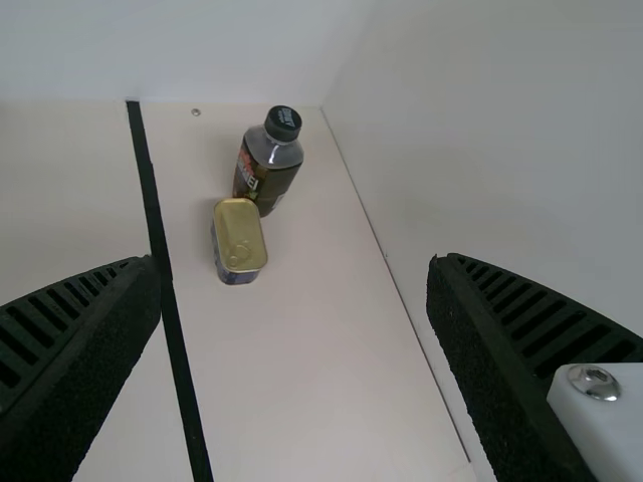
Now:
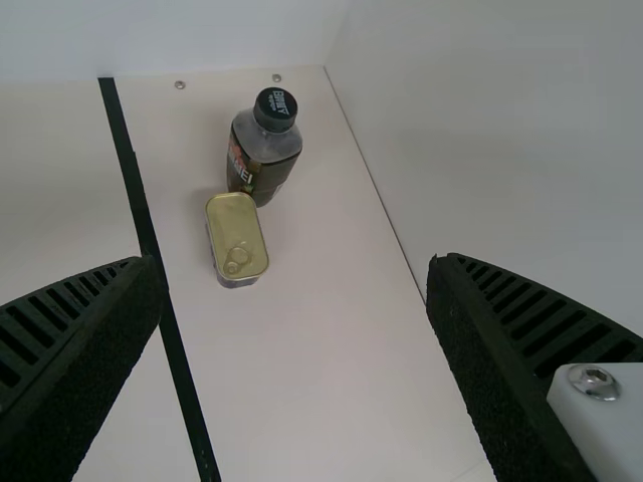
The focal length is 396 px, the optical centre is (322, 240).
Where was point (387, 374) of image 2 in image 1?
[373, 375]
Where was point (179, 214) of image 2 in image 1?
[187, 217]
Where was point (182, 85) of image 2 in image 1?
[197, 113]
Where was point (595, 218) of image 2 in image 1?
[550, 214]
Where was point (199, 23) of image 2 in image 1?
[219, 60]
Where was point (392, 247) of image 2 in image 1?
[379, 262]
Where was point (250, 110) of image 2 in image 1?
[261, 125]
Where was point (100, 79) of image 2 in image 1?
[128, 102]
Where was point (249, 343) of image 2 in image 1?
[245, 336]
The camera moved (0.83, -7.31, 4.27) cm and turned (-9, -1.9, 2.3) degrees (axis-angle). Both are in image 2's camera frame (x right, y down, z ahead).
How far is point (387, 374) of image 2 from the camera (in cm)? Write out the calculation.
In image 1: (373, 375)
Lens distortion: small
With the camera's turn undone = (373, 375) rotated by (9, 1.9, -2.3) degrees = (388, 307)
Disparity in y = 307 − 374 = -67 px
Pixels from centre = 307 − 240 = 67 px
Depth = (focal length × move down − pixels from centre × move ahead) / disparity = (396 × (-7.31) − 67 × 4.27) / (-67) = (-2894.76 − 286.09) / (-67) = -3180.85 / (-67) = 47.5 cm
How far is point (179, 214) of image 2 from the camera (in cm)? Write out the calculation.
In image 1: (187, 217)
Lens distortion: small
With the camera's turn undone = (187, 217) rotated by (9, 1.9, -2.3) degrees = (197, 159)
Disparity in y = 159 − 214 = -55 px
Pixels from centre = 159 − 240 = -81 px
Depth = (focal length × move down − pixels from centre × move ahead) / disparity = (396 × (-7.31) − (-81) × 4.27) / (-55) = (-2894.76 − (-345.87)) / (-55) = -2548.89 / (-55) = 46.3 cm
